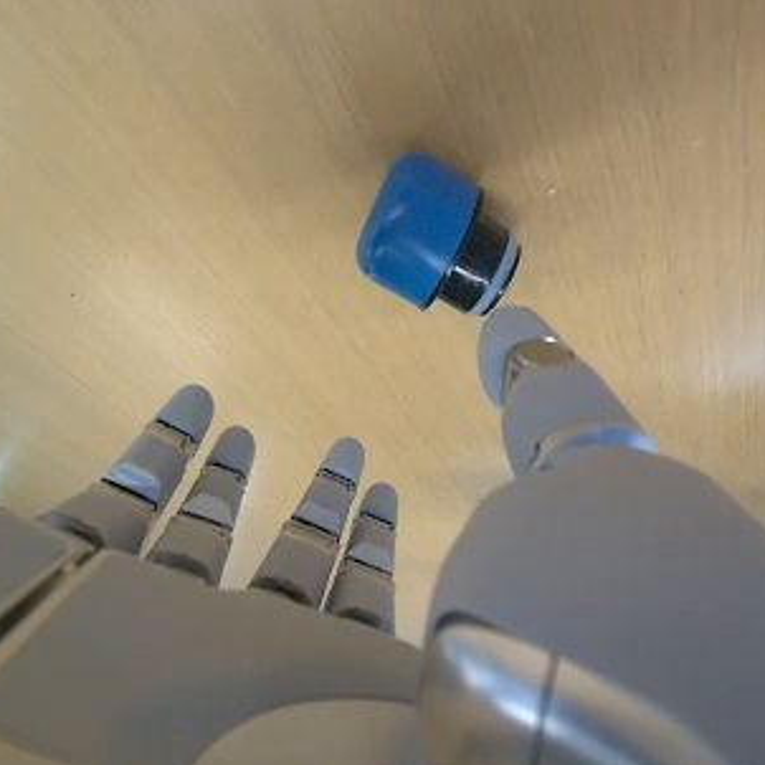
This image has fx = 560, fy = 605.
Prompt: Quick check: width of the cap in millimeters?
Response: 53 millimetres.

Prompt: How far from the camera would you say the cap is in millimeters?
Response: 186 millimetres.

